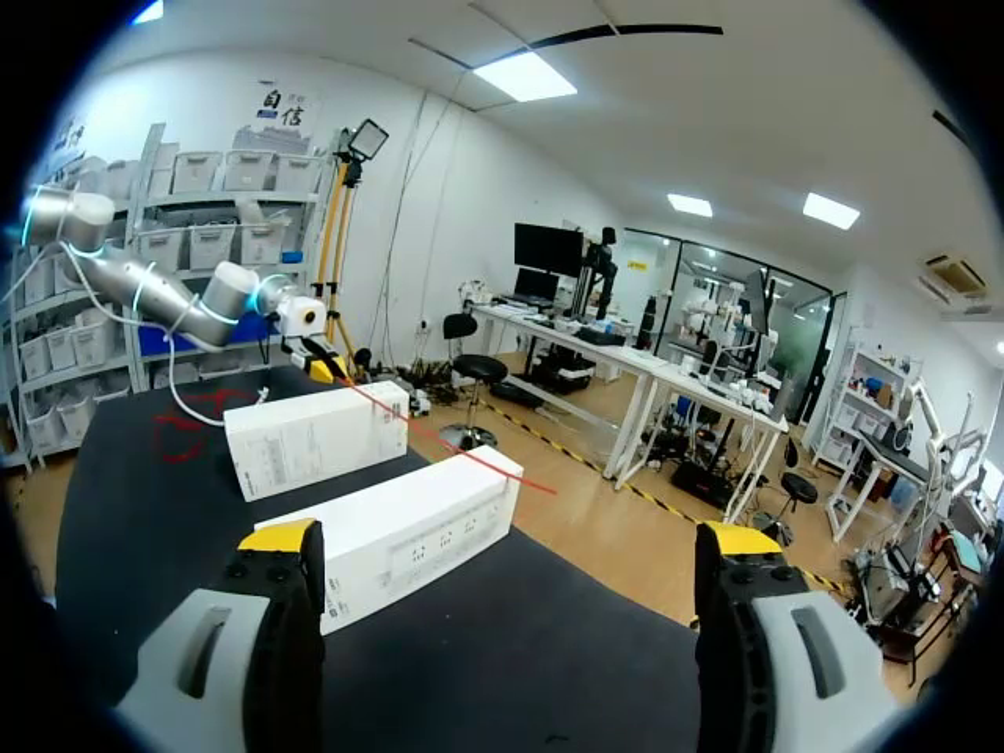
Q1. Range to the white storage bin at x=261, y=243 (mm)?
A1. About 1243mm

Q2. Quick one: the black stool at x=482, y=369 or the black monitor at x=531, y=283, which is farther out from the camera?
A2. The black monitor

